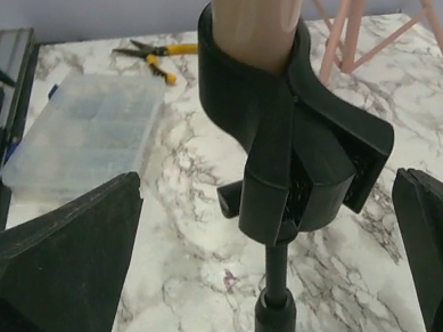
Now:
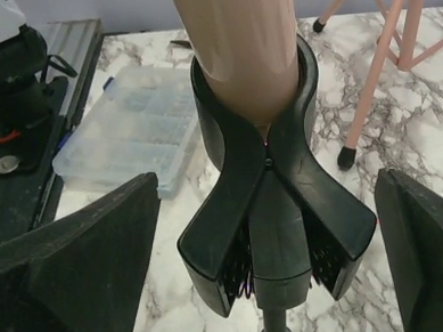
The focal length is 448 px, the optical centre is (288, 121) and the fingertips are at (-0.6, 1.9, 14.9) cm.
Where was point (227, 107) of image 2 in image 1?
[245, 63]
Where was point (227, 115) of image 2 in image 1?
[247, 69]
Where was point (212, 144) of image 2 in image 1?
[223, 106]
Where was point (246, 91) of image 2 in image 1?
[261, 49]
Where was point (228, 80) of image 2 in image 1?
[247, 40]
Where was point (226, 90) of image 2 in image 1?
[242, 50]
